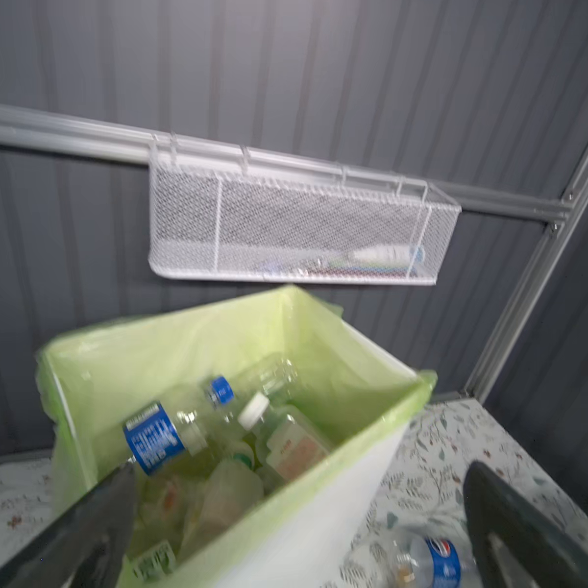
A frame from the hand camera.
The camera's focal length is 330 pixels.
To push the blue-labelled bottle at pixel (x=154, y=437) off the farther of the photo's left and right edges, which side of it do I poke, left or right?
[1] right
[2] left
2
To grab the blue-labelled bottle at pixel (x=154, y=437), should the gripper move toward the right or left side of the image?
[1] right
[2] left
2
